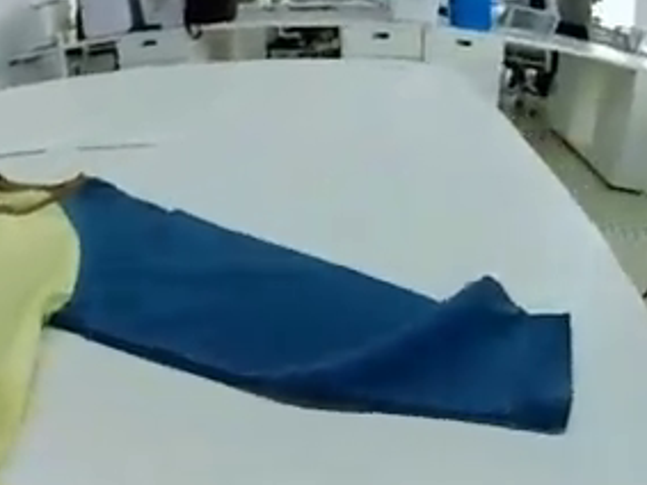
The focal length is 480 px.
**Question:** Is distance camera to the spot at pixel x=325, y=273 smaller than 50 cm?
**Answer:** yes

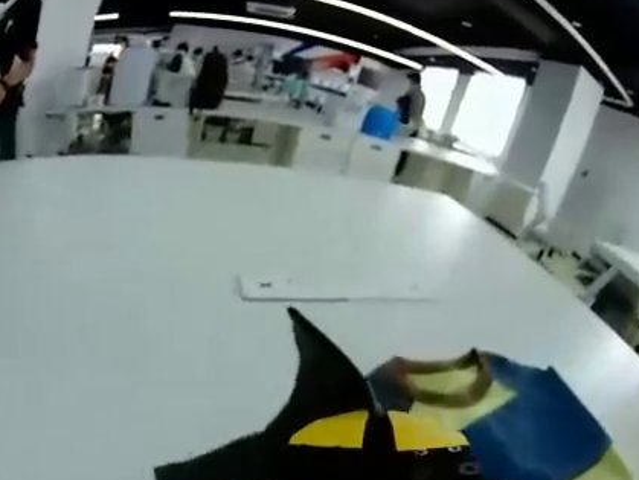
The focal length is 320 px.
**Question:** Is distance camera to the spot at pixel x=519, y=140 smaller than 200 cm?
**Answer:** no

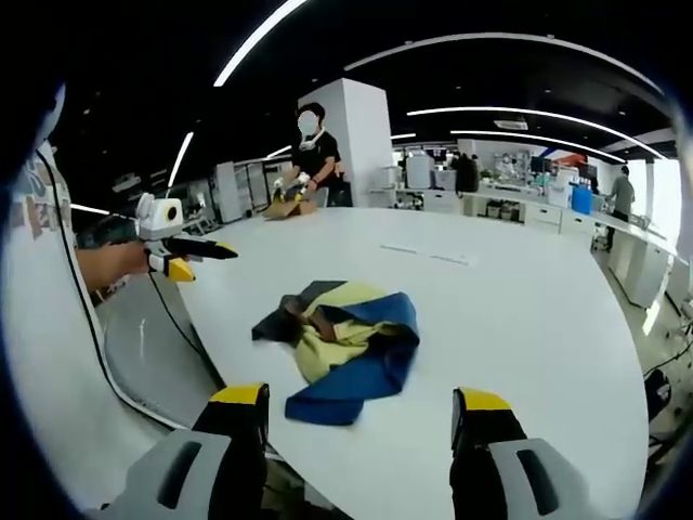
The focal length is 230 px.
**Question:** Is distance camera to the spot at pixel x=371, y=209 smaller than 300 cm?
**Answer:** yes

